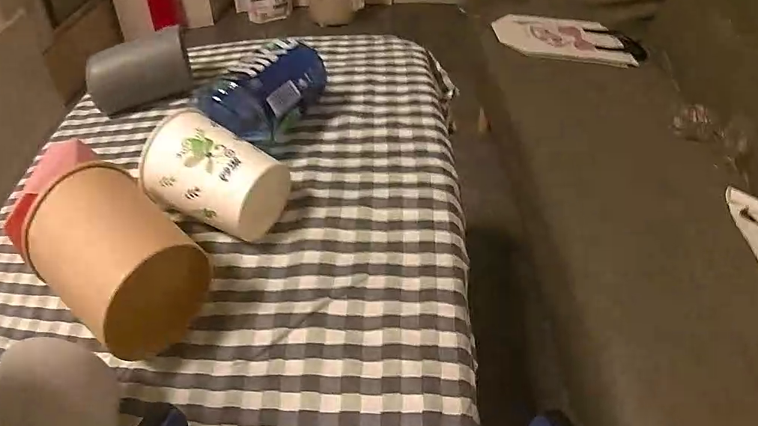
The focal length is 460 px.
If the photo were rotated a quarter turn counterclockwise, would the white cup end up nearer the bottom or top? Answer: Bottom
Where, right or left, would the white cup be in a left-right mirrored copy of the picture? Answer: Right
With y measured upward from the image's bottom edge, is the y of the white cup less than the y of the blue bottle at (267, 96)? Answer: Yes
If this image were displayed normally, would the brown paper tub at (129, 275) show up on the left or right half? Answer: Left
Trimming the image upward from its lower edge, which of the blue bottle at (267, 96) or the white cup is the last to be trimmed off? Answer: The blue bottle
